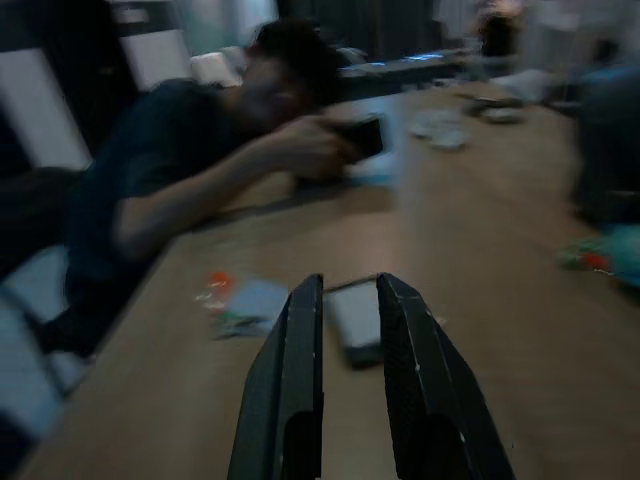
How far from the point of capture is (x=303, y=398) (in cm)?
6.7

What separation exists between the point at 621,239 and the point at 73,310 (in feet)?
3.306

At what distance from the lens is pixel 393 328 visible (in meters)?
0.094

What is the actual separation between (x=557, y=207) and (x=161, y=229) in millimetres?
524

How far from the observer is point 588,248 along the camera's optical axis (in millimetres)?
369

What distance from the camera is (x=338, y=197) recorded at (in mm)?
614

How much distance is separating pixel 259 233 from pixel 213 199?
9.4 centimetres

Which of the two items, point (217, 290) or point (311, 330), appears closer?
point (311, 330)

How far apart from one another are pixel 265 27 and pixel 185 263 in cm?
53.8

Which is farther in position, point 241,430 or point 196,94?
point 196,94

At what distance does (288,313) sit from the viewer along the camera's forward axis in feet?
0.289

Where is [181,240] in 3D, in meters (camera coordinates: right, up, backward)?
(-0.200, 0.005, -0.588)

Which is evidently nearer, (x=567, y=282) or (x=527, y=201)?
(x=567, y=282)

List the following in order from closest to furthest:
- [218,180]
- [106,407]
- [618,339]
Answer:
[618,339], [106,407], [218,180]

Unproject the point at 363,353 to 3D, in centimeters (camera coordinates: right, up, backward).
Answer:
(3.7, -9.0, -33.2)

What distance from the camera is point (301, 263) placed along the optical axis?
47.4 centimetres

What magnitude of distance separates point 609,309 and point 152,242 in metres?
0.554

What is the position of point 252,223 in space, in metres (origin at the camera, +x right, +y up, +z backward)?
(-0.097, 0.030, -0.591)

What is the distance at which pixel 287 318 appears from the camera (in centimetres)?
8.7

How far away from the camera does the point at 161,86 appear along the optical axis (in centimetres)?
72.9

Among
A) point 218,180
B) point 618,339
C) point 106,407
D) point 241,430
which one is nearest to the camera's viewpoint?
point 241,430

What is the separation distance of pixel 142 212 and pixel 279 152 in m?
0.221

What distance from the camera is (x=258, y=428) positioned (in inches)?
2.55
